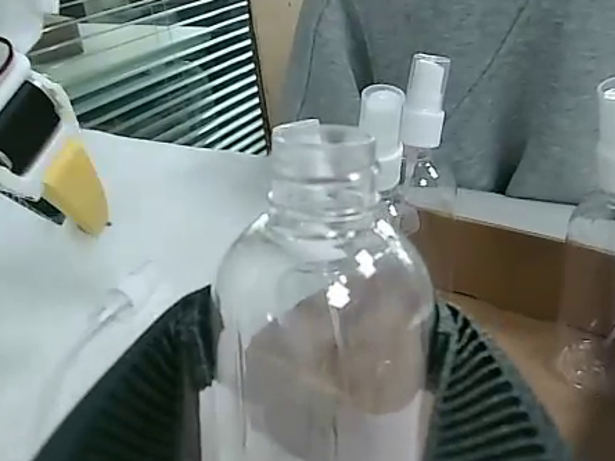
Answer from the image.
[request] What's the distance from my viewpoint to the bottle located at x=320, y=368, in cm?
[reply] About 12.2 cm.
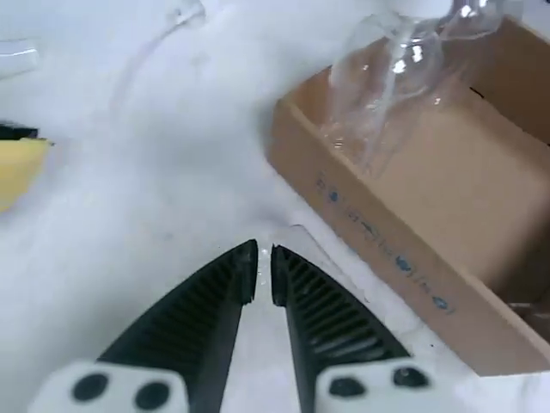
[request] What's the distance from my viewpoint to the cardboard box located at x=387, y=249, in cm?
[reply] About 18.2 cm.
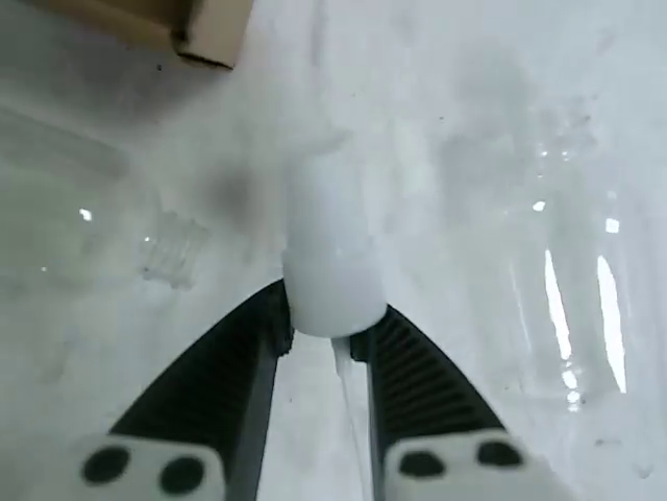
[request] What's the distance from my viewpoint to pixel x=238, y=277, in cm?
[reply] About 15.9 cm.
